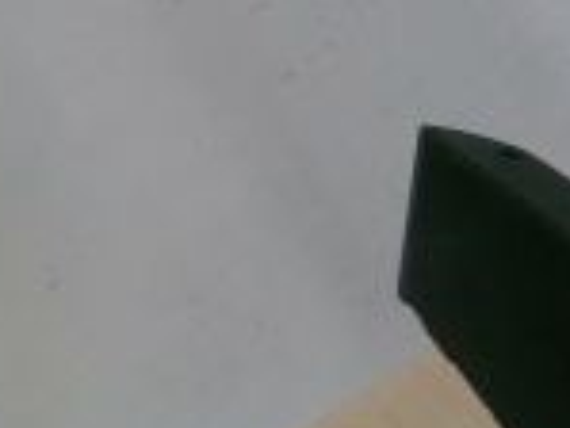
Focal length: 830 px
- closer one (pixel column 529, row 235, pixel column 384, row 51): pixel column 529, row 235
- pixel column 277, row 70 distance from lens (cm): 31.3
- distance camera to pixel column 273, row 292 (cm): 32.8
- straight-line distance pixel column 384, row 51 to pixel column 277, row 70 (cm): 4.0
- pixel column 128, row 231 depth from viewpoint (cm): 31.3
- distance camera to pixel column 254, row 219 (cm): 32.2
- pixel column 9, row 357 z-depth (cm): 31.3
